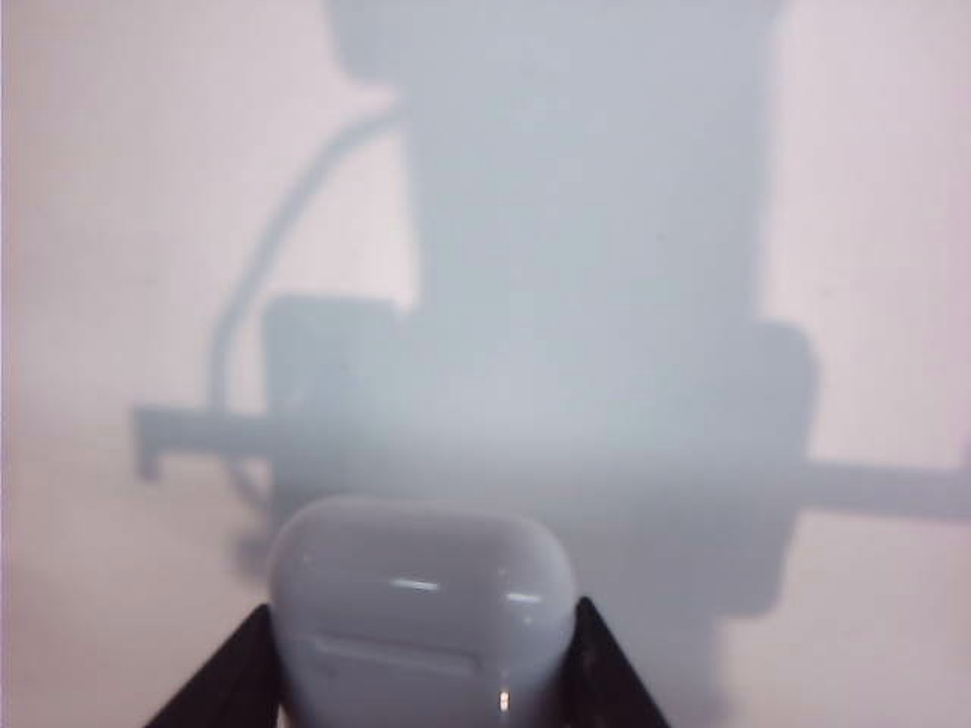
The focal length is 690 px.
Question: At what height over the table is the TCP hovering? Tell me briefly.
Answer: The drop is 55mm.

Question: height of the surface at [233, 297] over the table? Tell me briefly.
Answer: Its height is 0mm.

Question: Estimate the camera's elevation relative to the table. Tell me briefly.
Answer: It's 137mm up.

